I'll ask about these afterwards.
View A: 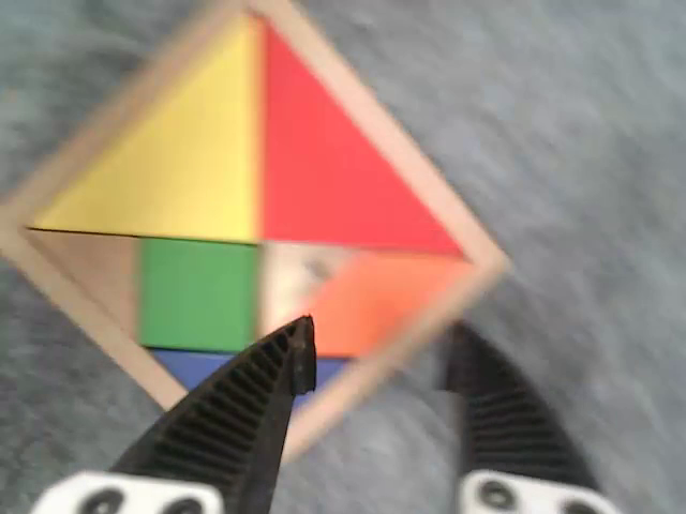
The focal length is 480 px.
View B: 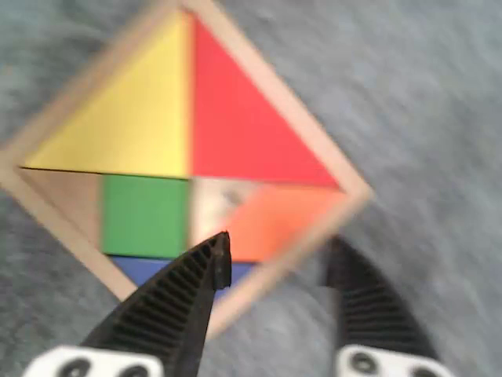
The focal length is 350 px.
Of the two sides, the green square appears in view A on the left.
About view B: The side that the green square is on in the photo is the left.
